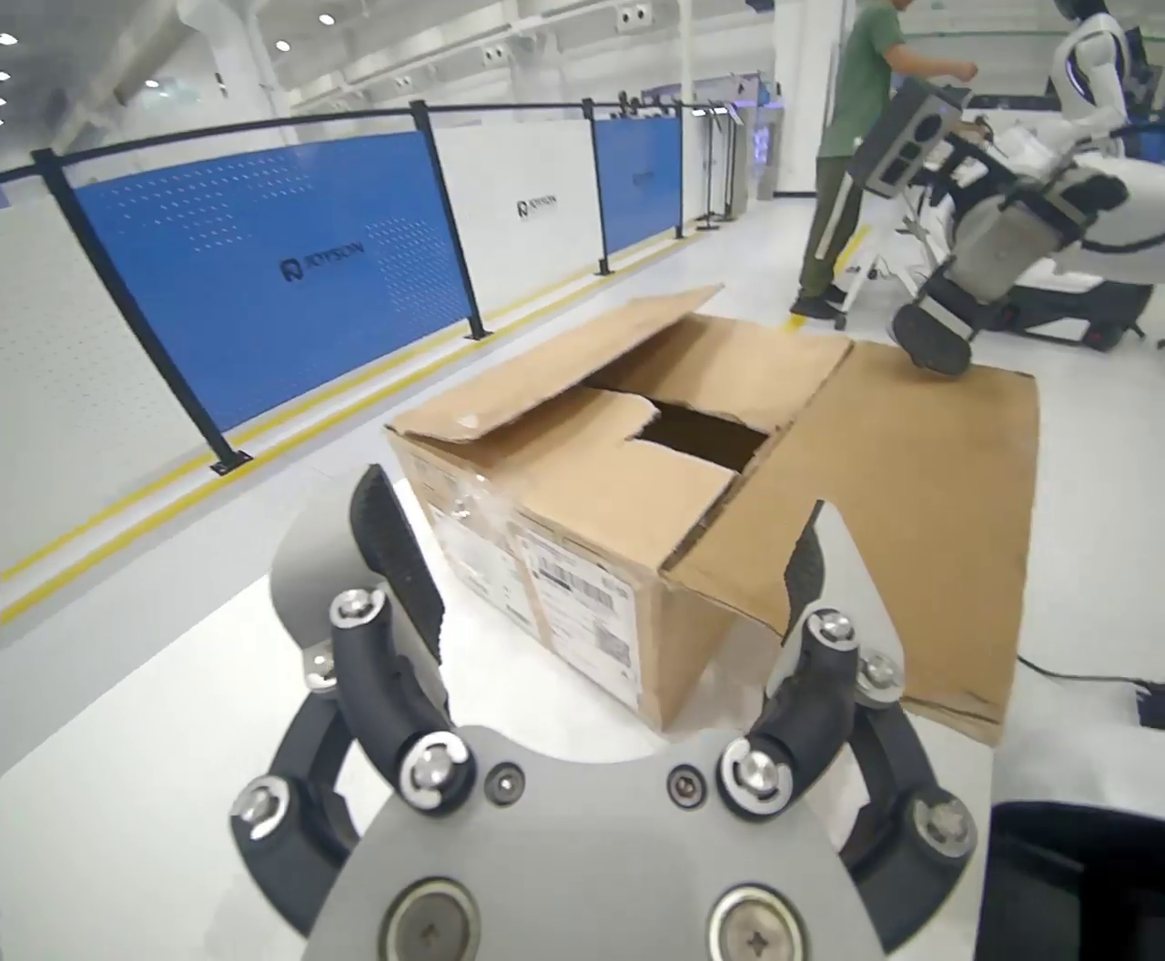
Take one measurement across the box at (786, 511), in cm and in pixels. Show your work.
Real size ≈ 35.9 cm
Edges: (419, 497), (1029, 521)
Size in pixels = √((1029 - 419)² + (521 - 497)²) = 610 px
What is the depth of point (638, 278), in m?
3.069
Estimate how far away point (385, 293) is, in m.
2.058
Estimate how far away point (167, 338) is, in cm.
145.9
